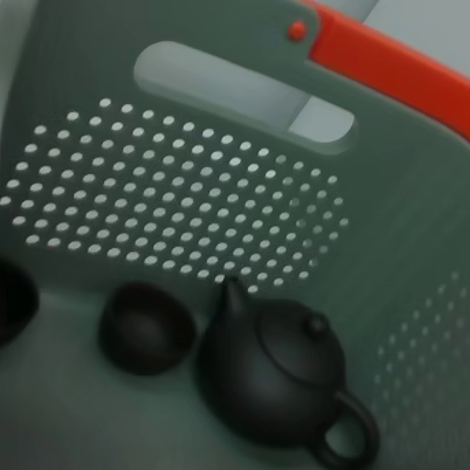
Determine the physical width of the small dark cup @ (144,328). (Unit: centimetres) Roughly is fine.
Something like 5 centimetres.
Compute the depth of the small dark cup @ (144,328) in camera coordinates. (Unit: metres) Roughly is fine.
I'd say 0.41 metres.
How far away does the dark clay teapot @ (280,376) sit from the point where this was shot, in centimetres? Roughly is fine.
I'd say 40 centimetres.
